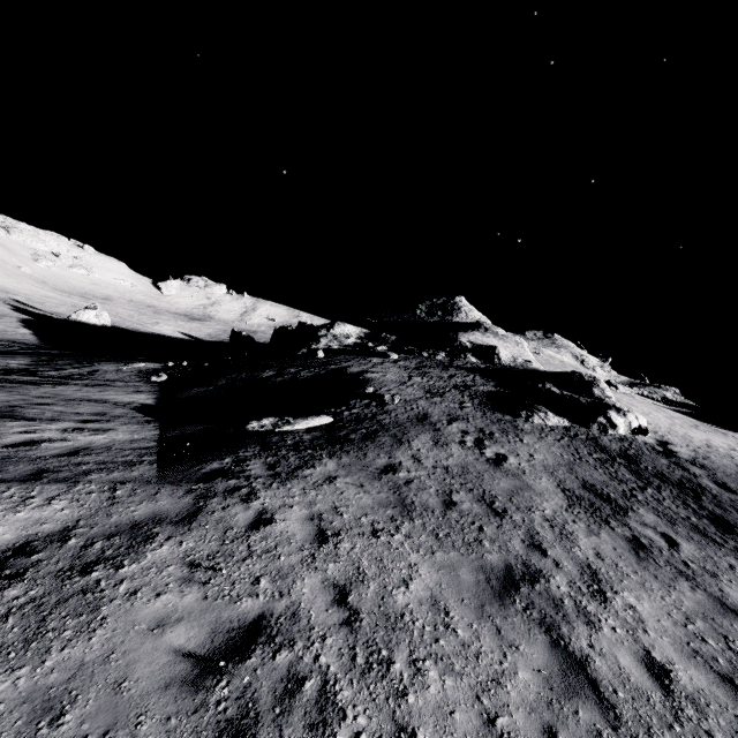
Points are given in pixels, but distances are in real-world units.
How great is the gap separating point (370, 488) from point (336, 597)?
11.8 ft

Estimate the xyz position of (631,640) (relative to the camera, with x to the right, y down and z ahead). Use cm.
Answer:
(364, 377, 512)

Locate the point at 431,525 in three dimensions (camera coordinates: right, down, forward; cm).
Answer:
(124, 307, 726)

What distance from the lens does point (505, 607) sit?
533 centimetres

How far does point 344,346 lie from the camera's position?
1256 inches

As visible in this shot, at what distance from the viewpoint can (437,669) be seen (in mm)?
4121

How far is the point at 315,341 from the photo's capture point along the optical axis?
3175 centimetres

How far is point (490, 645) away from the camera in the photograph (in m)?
4.61

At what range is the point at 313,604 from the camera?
4695 millimetres

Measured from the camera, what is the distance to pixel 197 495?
264 inches

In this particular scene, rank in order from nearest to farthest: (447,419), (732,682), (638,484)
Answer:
(732,682) < (638,484) < (447,419)

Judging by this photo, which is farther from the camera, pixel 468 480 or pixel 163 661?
pixel 468 480

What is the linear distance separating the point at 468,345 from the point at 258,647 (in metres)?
29.9

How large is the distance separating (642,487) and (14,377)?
865 inches

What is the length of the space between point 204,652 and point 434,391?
54.8 feet

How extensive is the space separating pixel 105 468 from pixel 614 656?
8.88 meters

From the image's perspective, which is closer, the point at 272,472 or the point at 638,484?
the point at 272,472

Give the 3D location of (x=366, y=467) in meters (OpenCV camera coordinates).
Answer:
(-0.07, 2.55, 9.53)

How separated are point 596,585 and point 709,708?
6.42 ft

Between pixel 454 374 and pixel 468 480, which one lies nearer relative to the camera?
pixel 468 480

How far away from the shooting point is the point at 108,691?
3.27 meters

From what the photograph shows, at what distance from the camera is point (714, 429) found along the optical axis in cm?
3041

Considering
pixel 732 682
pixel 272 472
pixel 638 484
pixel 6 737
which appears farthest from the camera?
pixel 638 484
